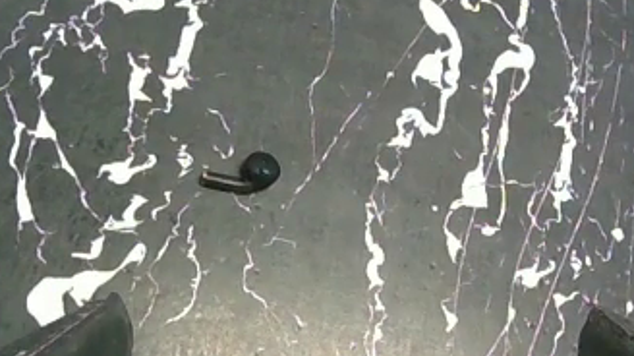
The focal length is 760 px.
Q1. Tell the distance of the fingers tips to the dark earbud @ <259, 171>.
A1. 179 mm

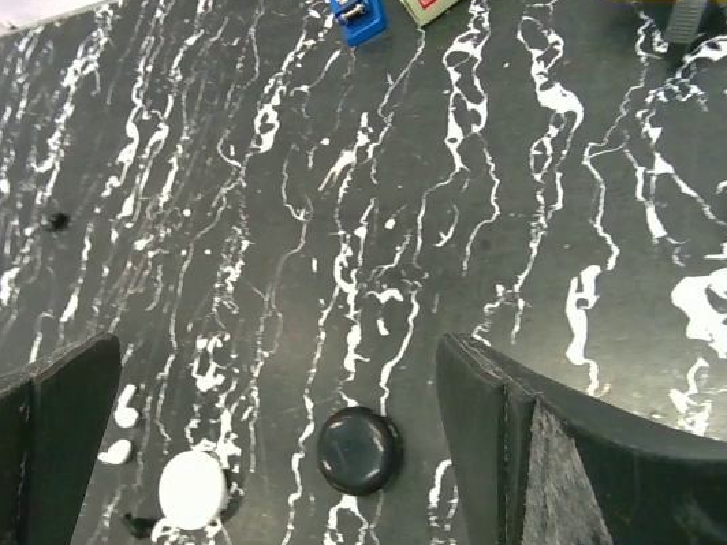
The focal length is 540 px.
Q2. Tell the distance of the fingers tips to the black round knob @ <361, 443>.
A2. 171 mm

